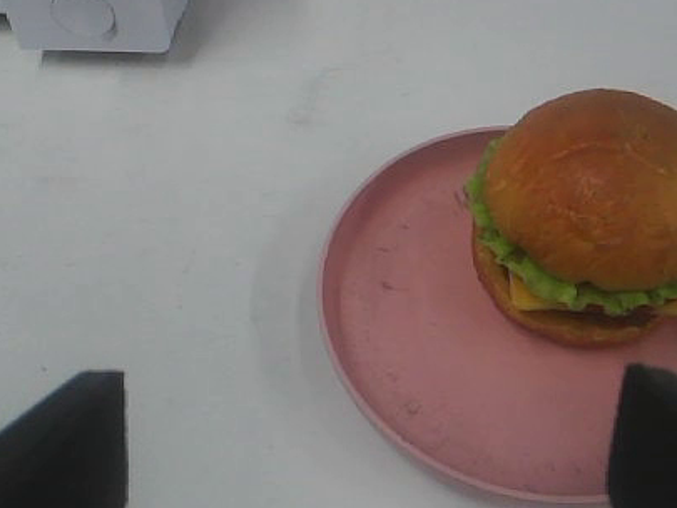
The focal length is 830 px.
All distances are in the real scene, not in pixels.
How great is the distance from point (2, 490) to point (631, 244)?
0.29m

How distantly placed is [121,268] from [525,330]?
20.9cm

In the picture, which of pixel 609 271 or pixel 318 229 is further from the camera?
pixel 318 229

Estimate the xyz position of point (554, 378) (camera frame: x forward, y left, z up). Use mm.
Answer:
(389, -100, -58)

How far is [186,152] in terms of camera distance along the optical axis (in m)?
0.49

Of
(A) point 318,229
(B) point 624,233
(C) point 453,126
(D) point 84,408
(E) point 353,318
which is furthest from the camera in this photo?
(C) point 453,126

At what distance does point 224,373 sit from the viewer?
400mm

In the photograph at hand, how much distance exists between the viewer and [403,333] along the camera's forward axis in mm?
404

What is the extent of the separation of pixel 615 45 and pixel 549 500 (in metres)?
0.34

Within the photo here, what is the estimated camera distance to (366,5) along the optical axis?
578 millimetres

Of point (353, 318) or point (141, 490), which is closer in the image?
point (141, 490)

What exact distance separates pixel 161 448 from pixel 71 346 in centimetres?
7.3

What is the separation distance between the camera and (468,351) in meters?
0.40

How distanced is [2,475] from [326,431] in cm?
29.9

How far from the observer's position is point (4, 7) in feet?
1.63

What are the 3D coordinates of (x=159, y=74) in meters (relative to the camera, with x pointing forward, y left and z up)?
(0.534, 0.114, 0.115)

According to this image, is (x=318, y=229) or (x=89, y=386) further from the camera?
(x=318, y=229)

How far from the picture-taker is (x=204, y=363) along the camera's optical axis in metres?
0.40

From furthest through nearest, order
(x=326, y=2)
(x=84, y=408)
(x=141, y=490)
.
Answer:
(x=326, y=2)
(x=141, y=490)
(x=84, y=408)

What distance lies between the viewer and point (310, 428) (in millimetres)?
382

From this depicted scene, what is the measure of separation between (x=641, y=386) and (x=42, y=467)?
0.07 m

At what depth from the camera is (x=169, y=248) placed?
1.468 ft

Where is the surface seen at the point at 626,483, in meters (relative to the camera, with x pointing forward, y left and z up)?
(0.116, -0.040, -0.032)
